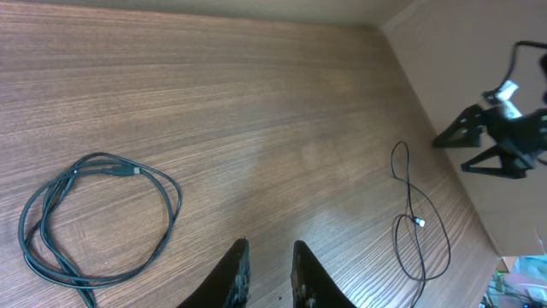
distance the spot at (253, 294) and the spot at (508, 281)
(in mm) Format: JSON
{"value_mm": 2640}

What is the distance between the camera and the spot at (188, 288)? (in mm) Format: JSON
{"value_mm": 331}

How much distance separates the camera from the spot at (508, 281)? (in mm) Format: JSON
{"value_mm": 2104}

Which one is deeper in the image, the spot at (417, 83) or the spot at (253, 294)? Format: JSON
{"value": "spot at (417, 83)"}

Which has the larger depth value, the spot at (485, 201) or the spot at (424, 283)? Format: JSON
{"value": "spot at (485, 201)"}

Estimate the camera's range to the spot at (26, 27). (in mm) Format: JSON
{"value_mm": 331}

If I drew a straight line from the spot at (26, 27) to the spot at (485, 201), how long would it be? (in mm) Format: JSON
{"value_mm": 1087}

